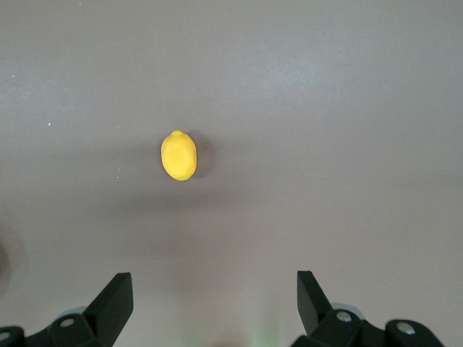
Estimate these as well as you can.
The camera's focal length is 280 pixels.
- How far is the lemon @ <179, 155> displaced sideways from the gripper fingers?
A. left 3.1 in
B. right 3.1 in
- A
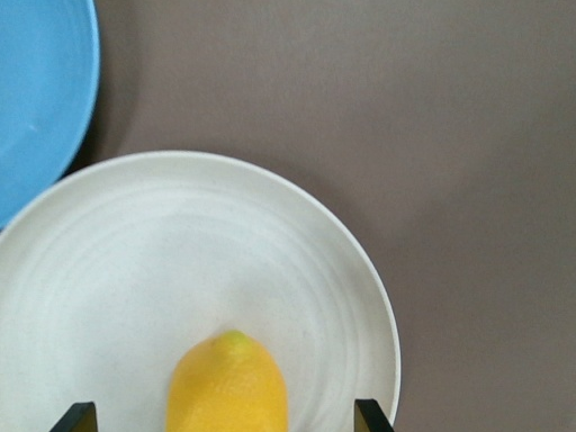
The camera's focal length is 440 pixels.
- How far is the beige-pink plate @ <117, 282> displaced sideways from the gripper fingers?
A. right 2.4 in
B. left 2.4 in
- B
